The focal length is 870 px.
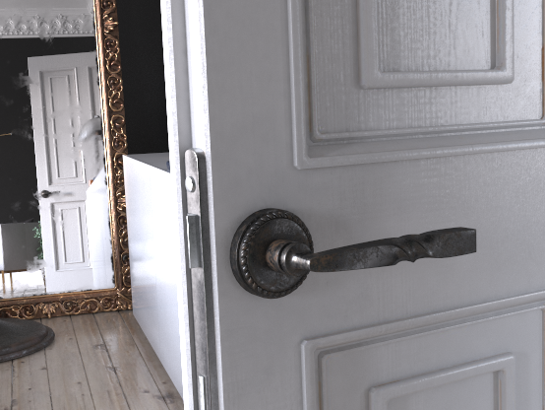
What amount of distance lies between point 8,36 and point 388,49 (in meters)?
4.22

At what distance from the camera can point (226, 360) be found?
2.48ft

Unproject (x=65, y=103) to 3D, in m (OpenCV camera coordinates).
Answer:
(-1.13, -0.55, 4.79)

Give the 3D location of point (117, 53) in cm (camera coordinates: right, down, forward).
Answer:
(-86, -83, 484)

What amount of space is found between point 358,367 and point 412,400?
86mm

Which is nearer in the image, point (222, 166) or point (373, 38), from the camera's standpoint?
point (222, 166)

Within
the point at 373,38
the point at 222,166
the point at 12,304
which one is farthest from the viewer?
the point at 12,304

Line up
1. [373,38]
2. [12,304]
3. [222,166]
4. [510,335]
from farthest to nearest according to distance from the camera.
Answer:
[12,304] → [510,335] → [373,38] → [222,166]

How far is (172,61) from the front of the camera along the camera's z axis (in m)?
0.74

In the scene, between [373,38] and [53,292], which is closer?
[373,38]

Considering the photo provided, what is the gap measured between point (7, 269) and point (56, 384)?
1301 millimetres

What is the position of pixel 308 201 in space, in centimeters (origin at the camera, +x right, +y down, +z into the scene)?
(3, 0, 79)

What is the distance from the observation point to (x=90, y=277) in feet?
15.9

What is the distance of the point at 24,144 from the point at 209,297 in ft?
13.8

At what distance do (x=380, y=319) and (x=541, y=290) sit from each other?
0.22 meters

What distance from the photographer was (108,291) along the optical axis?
4.85 meters

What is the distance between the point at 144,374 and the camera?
370cm

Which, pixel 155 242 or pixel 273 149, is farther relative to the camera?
pixel 155 242

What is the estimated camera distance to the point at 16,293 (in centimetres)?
473

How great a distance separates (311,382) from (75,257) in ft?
13.7

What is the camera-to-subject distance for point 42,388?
356 cm

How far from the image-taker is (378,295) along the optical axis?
838 mm

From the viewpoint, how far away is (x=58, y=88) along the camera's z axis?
478 centimetres
